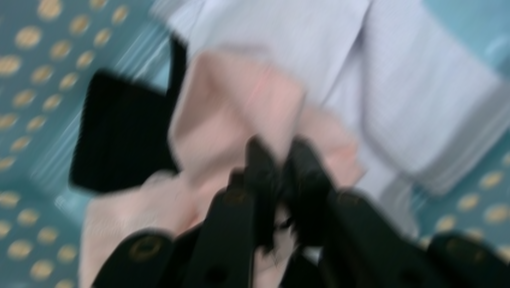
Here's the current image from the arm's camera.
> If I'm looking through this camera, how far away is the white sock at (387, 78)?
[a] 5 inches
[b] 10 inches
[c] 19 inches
a
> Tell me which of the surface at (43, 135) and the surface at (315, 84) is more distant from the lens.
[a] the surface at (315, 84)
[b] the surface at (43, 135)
b
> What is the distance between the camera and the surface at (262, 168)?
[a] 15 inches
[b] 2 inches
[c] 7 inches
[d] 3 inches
d
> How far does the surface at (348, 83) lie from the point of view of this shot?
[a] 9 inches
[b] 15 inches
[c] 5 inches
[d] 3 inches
c
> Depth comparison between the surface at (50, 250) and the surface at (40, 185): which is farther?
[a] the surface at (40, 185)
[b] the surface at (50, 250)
a
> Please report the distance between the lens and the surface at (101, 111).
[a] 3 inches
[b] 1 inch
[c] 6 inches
c
